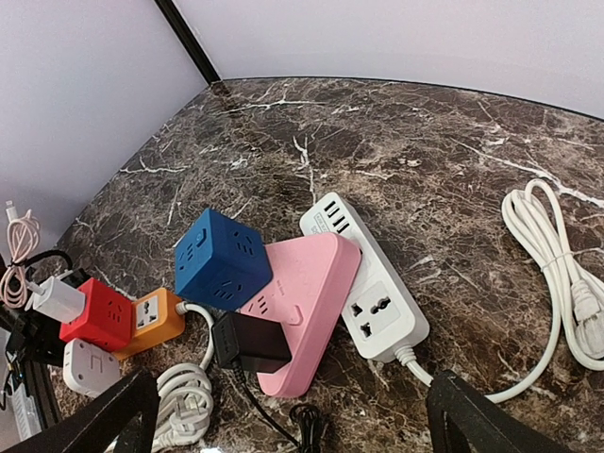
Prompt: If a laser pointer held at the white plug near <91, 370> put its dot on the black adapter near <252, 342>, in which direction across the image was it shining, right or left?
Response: right

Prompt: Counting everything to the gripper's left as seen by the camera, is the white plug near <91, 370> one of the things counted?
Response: yes

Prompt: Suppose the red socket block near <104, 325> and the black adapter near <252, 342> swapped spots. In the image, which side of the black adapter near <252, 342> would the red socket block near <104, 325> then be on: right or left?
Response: right

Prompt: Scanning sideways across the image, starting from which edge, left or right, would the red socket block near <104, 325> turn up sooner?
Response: left

